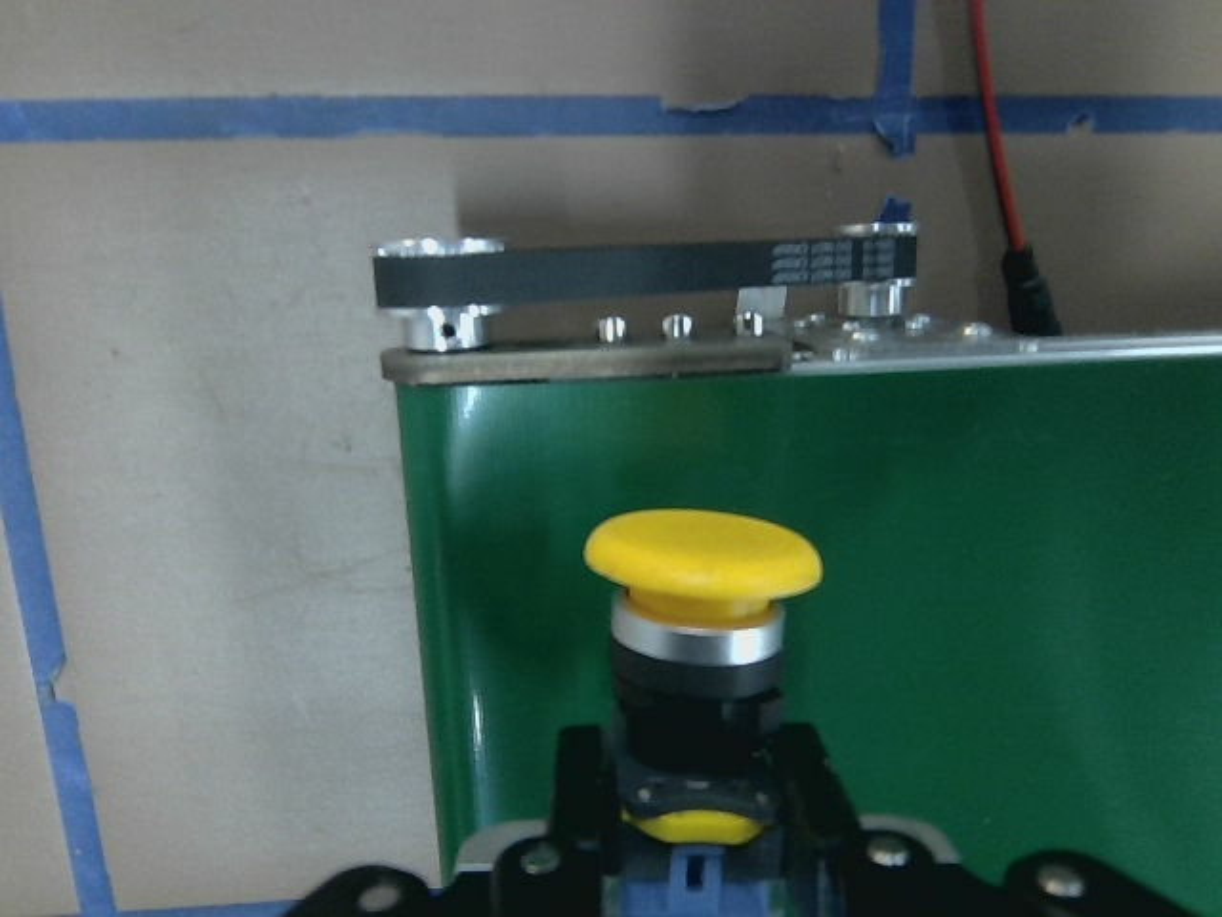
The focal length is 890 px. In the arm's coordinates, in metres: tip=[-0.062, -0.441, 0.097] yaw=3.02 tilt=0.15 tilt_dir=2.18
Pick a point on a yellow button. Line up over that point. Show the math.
Yellow button: pixel (703, 554)
Spot straight below the gripper: (684, 779)
Offset right in the image ≈ 0.001 m
Offset up in the image ≈ 0.046 m
Image right, in the arm's axes = (cos(yaw), sin(yaw)) = (cos(3.02), sin(3.02)) = (-0.993, 0.121)
Image up, in the arm's axes = (-sin(yaw), cos(yaw)) = (-0.121, -0.993)
Move = offset right × image right + offset up × image up = 0.001 × (-0.993, 0.121) + 0.046 × (-0.121, -0.993) = (-0.007, -0.046) m
New position = tip + move = (-0.062, -0.441) + (-0.007, -0.046) = (-0.069, -0.487) m
Distance to move = √((-0.007)² + (-0.046)²) = 0.047 m
Lined up already (within 0.02 m)? 0.047 ≥ 0.02, so no
